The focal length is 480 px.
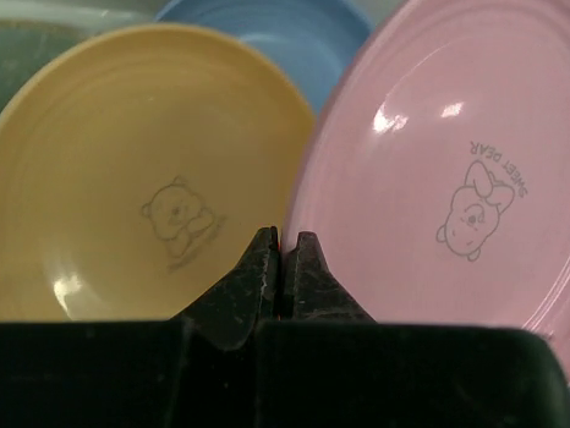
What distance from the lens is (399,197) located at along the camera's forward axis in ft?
0.54

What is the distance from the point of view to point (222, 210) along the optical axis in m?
0.27

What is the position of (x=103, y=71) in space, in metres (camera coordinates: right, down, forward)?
(-0.080, -0.063, 0.211)

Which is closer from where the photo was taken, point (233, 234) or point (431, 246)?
point (431, 246)

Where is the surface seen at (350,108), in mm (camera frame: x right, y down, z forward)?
(19, -31, 139)

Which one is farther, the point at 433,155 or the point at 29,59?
the point at 29,59

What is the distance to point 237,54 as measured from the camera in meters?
0.24

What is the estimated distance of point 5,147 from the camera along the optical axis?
19.4 cm

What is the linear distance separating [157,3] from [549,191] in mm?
236

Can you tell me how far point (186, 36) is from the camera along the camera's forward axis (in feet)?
0.74

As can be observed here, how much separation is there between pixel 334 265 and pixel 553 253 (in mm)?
122

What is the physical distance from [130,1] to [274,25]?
0.277 feet

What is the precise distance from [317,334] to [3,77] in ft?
0.78

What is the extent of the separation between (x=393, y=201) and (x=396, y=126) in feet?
0.08

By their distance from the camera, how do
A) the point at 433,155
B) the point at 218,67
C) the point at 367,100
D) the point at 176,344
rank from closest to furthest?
1. the point at 176,344
2. the point at 367,100
3. the point at 433,155
4. the point at 218,67

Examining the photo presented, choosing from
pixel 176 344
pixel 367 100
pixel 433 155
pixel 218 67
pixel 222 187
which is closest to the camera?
pixel 176 344

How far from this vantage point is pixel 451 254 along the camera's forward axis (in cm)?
18.6

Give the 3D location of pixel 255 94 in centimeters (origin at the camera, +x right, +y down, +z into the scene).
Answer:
(-1.6, -6.4, 25.7)

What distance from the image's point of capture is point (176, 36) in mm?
223

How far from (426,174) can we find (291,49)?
6.22 inches

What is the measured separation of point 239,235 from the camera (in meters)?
0.28

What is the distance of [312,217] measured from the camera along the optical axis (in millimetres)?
142

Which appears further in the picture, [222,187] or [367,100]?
[222,187]
